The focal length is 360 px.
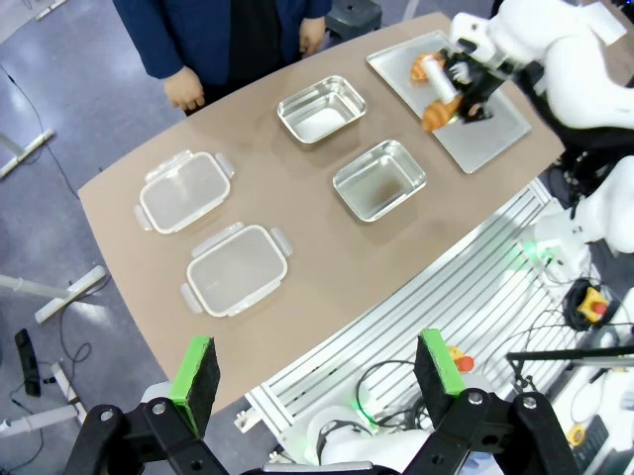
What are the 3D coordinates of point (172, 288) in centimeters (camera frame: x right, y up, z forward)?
(-29.4, -9.3, 69.2)

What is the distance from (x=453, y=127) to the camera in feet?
2.759

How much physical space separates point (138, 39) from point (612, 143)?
2.230 m

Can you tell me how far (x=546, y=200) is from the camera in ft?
3.185

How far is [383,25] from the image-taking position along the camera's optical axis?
207.5 cm

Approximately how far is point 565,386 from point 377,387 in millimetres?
565

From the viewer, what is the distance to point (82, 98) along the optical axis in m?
1.737

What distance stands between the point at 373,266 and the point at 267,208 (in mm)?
252

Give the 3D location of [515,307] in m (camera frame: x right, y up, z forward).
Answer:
(0.550, -0.178, 0.881)

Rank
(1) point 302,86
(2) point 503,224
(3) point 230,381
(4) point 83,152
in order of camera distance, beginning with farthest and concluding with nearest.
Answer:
1. (4) point 83,152
2. (2) point 503,224
3. (1) point 302,86
4. (3) point 230,381

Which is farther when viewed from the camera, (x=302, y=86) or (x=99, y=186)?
(x=302, y=86)

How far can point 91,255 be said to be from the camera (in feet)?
5.059

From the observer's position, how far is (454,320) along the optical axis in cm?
85.8

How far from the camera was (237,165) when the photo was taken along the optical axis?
30.12 inches

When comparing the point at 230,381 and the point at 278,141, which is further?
the point at 278,141

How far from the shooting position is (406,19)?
4.358 ft

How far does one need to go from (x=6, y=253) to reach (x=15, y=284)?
2.434ft

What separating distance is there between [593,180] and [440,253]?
5.855 feet

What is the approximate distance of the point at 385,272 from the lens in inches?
28.91

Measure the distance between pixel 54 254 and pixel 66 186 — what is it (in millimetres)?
377

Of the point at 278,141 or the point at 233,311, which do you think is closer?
the point at 233,311

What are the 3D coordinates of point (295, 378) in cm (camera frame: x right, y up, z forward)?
(-4.9, -31.7, 79.8)

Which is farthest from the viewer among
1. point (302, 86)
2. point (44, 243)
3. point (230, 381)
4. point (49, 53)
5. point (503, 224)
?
point (49, 53)
